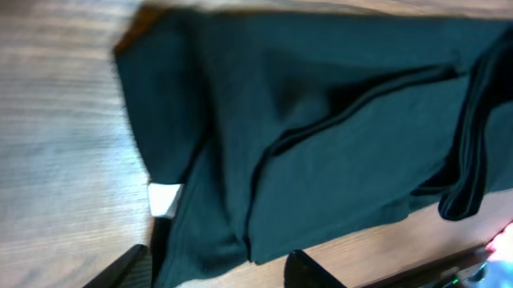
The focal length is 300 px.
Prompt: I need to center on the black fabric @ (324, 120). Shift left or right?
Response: right

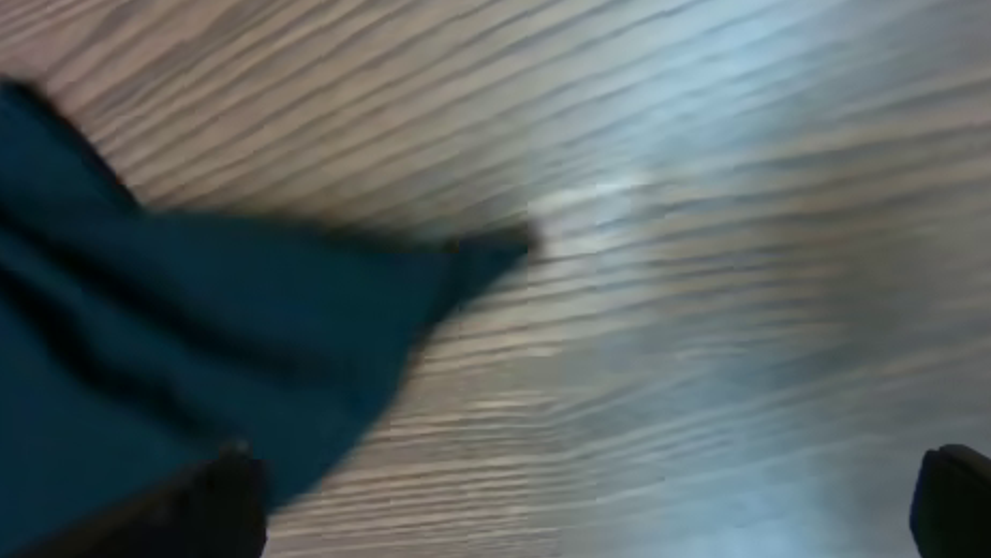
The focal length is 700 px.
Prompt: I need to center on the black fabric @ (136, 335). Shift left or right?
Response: left

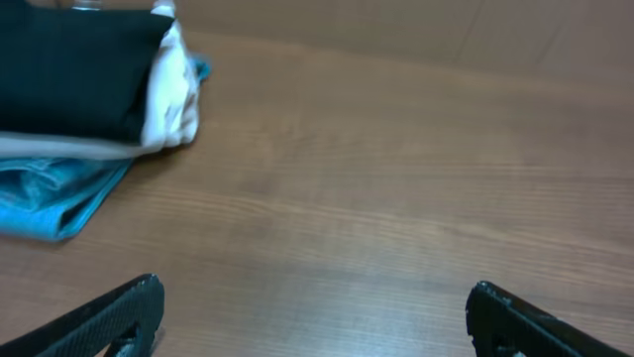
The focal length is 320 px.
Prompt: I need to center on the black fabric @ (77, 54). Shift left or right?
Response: left

